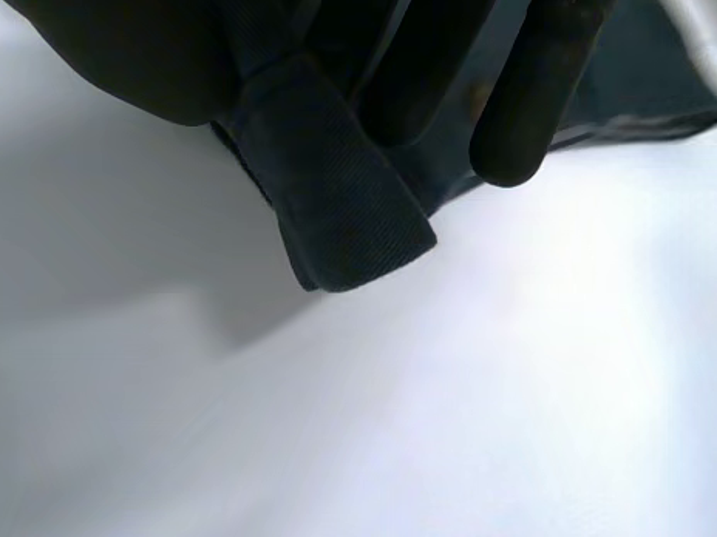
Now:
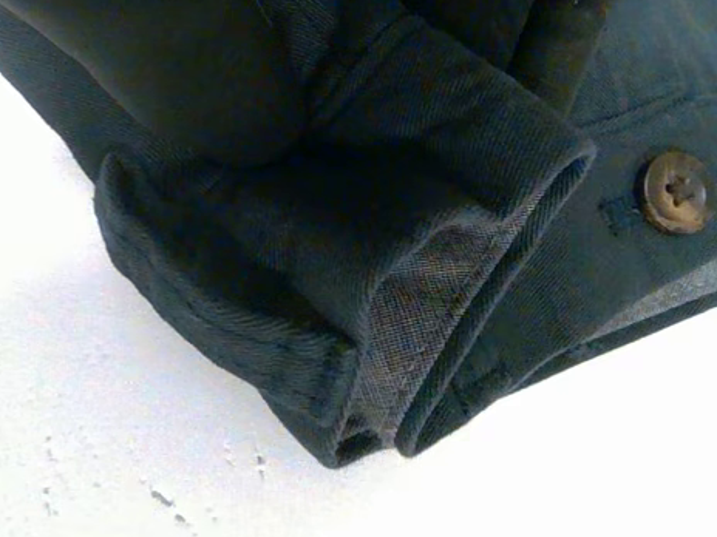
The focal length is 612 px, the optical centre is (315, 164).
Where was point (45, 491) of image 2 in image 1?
out of view
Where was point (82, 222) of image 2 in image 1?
out of view
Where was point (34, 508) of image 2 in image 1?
out of view
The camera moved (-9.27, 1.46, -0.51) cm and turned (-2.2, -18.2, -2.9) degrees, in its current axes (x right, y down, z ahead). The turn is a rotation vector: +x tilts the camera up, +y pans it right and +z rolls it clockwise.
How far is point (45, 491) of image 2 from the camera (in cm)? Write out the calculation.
Match in image 1: out of view, so can't triangulate
Depth ≈ 8.9 cm
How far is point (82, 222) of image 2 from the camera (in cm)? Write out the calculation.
Match in image 1: out of view, so can't triangulate
Depth ≈ 9.8 cm
